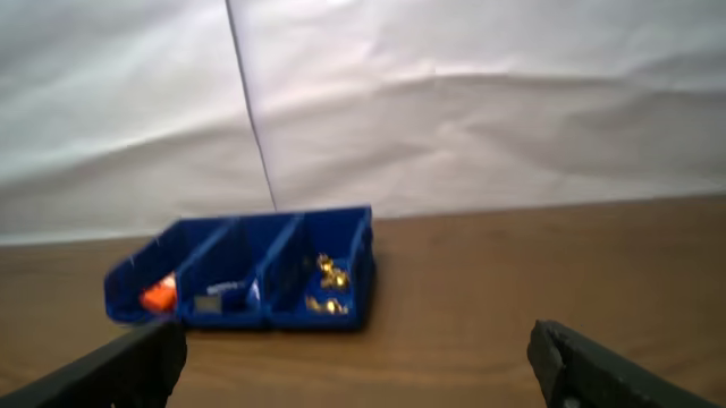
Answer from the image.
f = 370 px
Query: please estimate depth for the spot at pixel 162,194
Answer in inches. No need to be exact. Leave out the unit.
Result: 27
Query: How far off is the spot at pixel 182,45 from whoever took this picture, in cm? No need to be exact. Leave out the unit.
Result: 57
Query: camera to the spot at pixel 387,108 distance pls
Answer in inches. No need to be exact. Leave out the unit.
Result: 22
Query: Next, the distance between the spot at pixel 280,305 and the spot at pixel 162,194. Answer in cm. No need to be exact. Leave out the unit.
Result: 42
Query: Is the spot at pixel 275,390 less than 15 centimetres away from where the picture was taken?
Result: Nope.
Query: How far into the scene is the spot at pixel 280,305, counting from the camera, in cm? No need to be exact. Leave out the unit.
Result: 41
